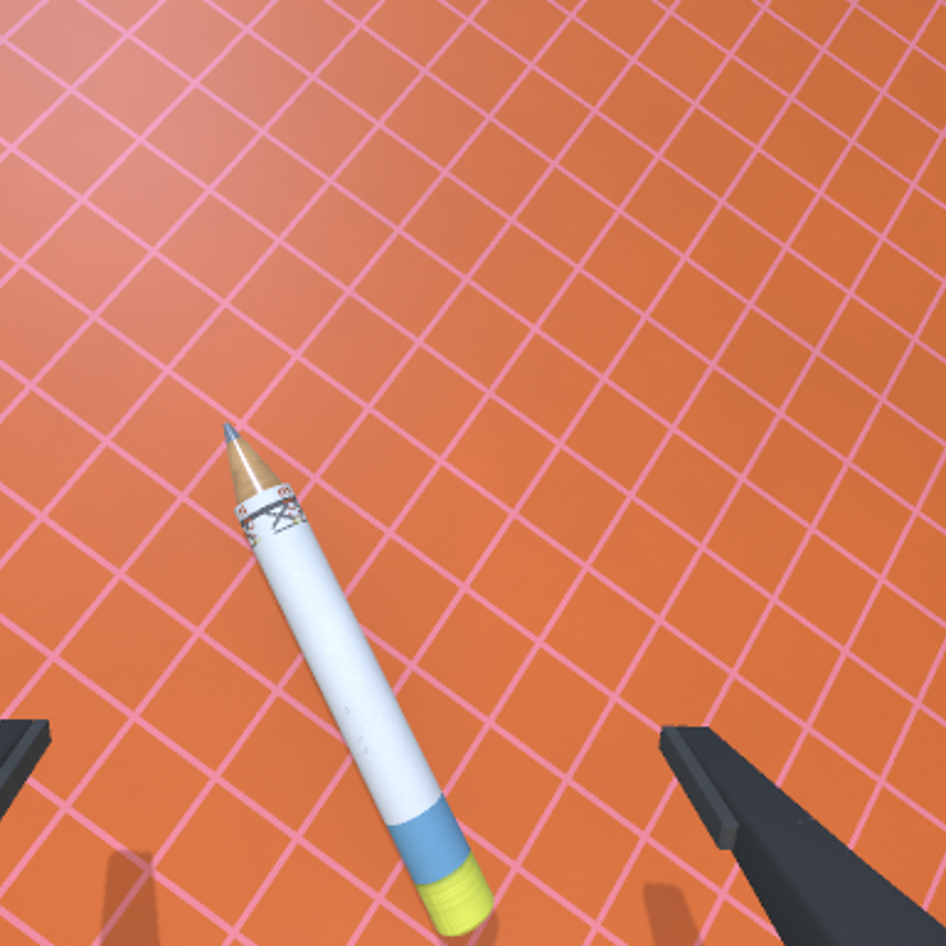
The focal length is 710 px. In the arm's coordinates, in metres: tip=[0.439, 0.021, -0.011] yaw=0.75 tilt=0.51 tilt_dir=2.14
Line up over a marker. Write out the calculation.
Marker: at (358, 695)
Spot straight below the gripper: (344, 709)
Offset right in the picture ≈ 0.003 m
Offset up in the picture ≈ 0.004 m
Picture right, in the arm's axes = (cos(yaw), sin(yaw)) = (cos(0.75), sin(0.75)) = (0.732, 0.682)
Picture up, in the arm's axes = (-sin(yaw), cos(yaw)) = (-0.682, 0.732)
Move = offset right * picture right + offset up * picture up = 0.003 * (0.732, 0.682) + 0.004 * (-0.682, 0.732) = (-0.001, 0.005) m
Goal = tip + move = (0.439, 0.021) + (-0.001, 0.005) = (0.438, 0.026) m
Distance to move = sqrt((-0.001)^2 + 0.005^2) = 0.005 m
Lined up to begin with (within 0.02 m)? 0.005 < 0.02, so yes
